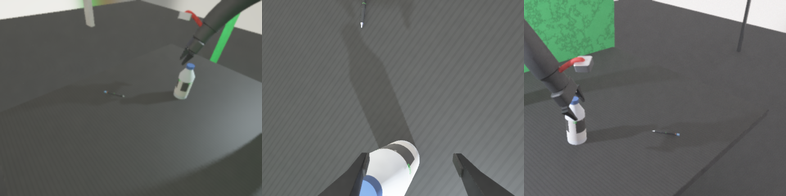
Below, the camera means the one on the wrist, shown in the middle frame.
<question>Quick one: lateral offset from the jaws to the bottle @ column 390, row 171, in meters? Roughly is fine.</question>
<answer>left: 0.02 m</answer>
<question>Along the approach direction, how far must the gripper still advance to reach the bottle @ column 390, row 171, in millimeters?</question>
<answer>13 mm</answer>
